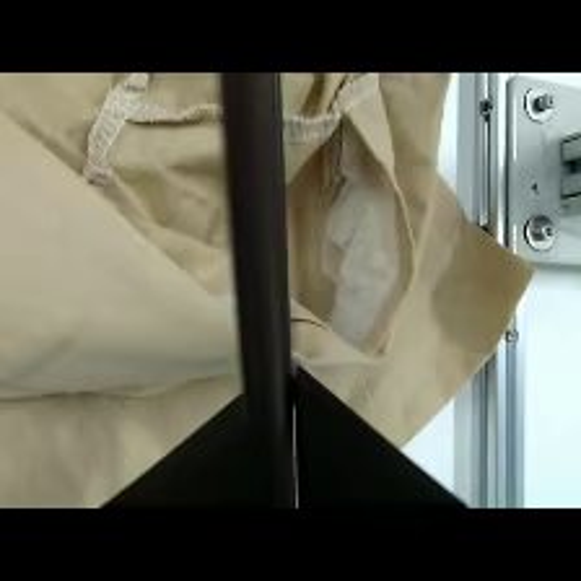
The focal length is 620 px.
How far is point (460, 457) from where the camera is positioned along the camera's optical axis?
32.2cm

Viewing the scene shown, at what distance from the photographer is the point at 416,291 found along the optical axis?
0.31 meters

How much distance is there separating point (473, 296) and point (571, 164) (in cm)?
9.1

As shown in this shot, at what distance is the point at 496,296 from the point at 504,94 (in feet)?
0.36

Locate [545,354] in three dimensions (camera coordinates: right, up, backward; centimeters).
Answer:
(15.1, -2.9, -34.2)

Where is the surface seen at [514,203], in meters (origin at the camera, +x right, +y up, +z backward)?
(0.125, 0.050, -0.319)

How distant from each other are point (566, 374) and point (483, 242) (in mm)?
98

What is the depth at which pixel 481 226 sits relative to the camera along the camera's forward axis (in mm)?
326

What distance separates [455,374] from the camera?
31.2 centimetres

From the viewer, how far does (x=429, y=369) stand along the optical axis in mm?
308

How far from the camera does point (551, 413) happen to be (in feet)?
1.13

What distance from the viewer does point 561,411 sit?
34.8cm

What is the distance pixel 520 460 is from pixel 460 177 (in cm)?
15.4

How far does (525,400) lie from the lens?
1.104ft

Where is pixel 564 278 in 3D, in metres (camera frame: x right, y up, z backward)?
(0.163, 0.012, -0.346)

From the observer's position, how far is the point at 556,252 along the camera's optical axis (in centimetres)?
32.5

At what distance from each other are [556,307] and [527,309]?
0.82 inches

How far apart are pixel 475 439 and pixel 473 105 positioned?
6.95 inches
